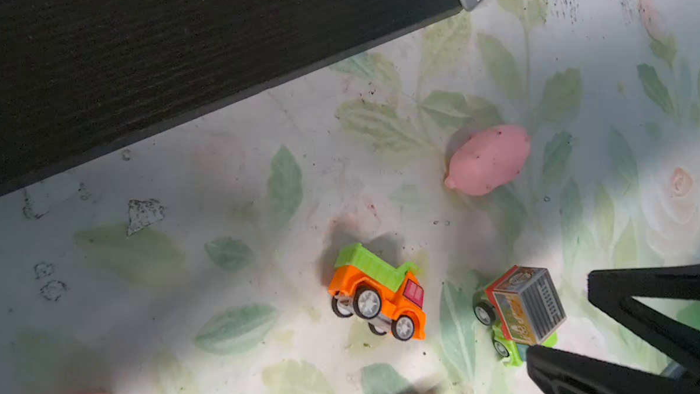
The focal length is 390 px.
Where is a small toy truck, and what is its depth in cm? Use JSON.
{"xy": [375, 290], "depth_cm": 17.6}
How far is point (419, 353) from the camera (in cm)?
21.4
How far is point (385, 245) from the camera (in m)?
0.213
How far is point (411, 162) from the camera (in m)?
0.225
